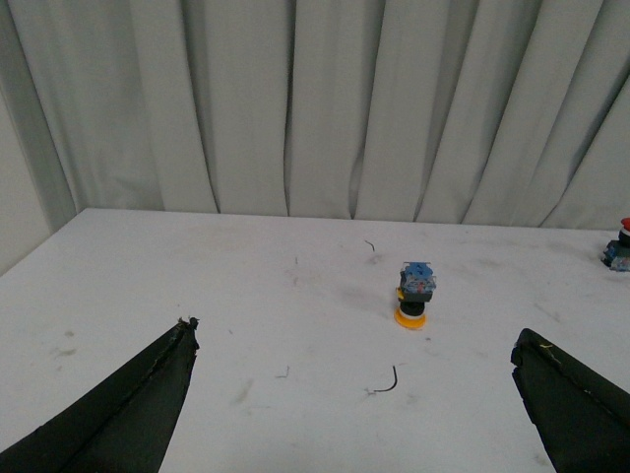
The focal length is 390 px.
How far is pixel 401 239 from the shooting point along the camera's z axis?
2.137ft

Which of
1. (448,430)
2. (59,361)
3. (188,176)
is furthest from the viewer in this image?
(188,176)

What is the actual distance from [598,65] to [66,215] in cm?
84.2

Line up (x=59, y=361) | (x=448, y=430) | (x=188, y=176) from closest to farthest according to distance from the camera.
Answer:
(x=448, y=430), (x=59, y=361), (x=188, y=176)

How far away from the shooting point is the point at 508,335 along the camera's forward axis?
0.469 metres

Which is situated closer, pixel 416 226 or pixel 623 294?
pixel 623 294

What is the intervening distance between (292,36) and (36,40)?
0.353 metres

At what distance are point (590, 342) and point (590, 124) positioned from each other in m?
0.328

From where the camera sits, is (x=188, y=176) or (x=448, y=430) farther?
(x=188, y=176)

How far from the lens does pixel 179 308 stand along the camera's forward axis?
49.1 centimetres

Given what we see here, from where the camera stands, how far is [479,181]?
2.129ft

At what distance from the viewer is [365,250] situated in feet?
2.026

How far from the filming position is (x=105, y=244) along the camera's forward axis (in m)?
0.610

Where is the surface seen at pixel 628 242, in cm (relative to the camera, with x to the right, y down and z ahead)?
(46.5, 0.1, 57.6)

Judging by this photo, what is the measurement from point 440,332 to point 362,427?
16.5cm

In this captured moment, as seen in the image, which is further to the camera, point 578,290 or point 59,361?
point 578,290

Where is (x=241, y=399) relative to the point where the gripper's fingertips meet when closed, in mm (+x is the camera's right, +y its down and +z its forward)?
(-80, 131, 279)

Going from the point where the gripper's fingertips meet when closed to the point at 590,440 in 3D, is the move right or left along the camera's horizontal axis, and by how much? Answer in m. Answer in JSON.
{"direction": "right", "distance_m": 0.045}

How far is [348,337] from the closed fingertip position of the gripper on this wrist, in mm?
368

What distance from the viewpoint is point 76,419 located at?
0.065m

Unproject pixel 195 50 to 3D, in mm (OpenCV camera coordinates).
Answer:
(-166, -266, 541)

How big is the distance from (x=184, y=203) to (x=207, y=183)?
6.3cm

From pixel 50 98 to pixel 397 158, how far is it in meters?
0.532

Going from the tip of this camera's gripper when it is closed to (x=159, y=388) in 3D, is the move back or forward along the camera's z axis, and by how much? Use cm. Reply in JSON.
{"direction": "back", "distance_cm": 2.1}

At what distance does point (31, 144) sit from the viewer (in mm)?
578

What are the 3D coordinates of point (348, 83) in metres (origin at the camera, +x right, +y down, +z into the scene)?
(0.048, -0.225, 0.554)

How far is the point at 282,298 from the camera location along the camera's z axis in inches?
20.30
